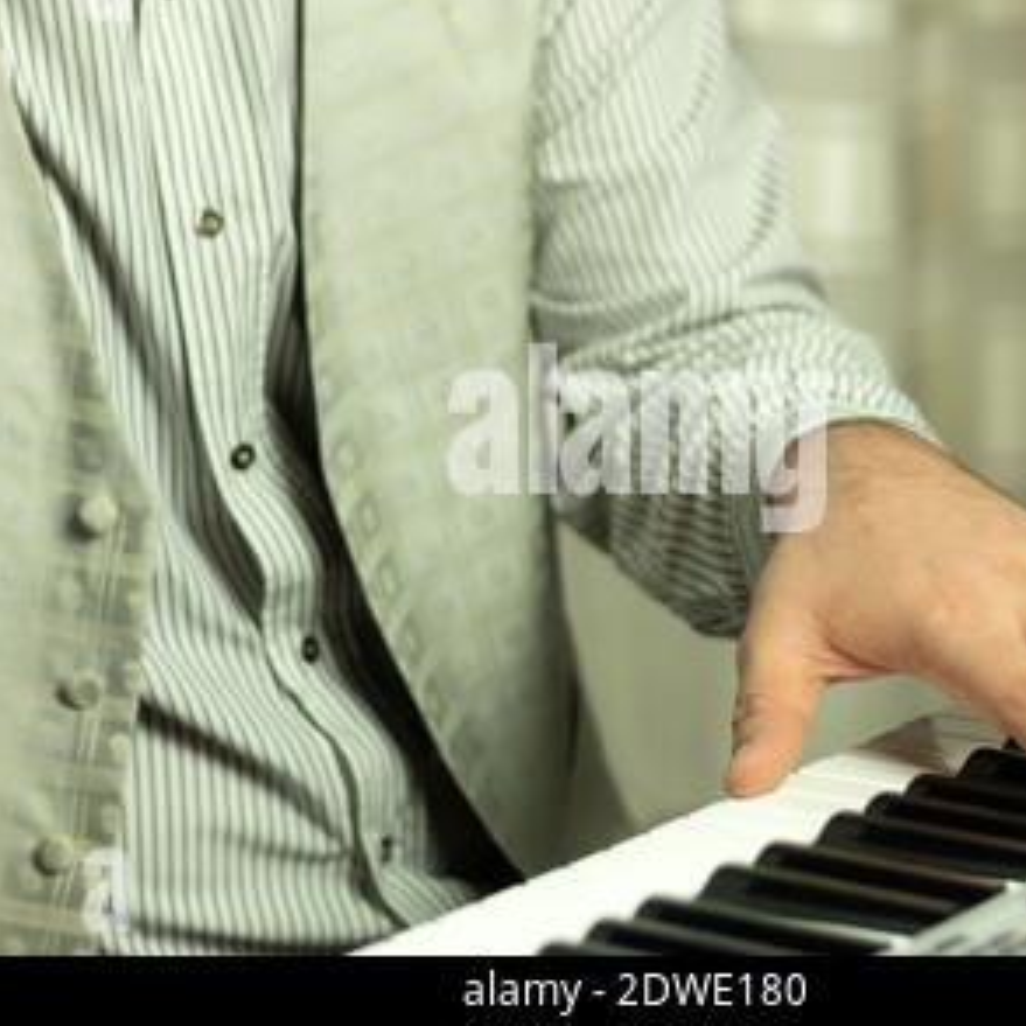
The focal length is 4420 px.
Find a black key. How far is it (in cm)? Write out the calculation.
Pixel: (754, 926)
Edge pixels: (646, 905), (877, 950)
Apparent size = sqrt((877 - 646)^2 + (950 - 905)^2) = 235 px
Physical size ≈ 7.5 cm
Distance from the camera = focal length * physical size / apparent size = 4420 * 7.5 / 235 = 141.1 cm
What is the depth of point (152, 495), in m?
1.74
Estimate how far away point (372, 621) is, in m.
1.86
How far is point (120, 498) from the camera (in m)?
1.74
